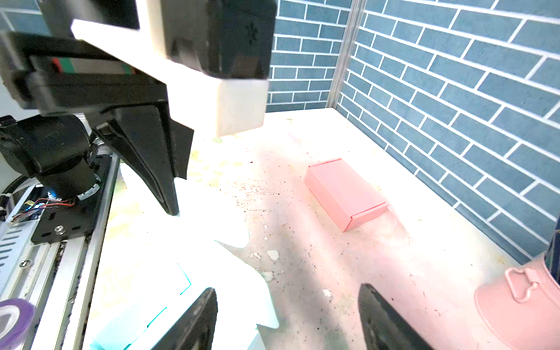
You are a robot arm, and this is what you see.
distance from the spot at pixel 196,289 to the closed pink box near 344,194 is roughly 11.9 in
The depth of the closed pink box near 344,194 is 16.0 in.
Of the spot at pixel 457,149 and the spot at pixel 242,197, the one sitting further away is the spot at pixel 457,149.
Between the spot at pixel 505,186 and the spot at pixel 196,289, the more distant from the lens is the spot at pixel 505,186.
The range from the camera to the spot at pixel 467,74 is 17.4 in.
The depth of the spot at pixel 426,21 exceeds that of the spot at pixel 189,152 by 13.9 in.
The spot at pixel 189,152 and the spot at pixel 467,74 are 23.7 in apart.
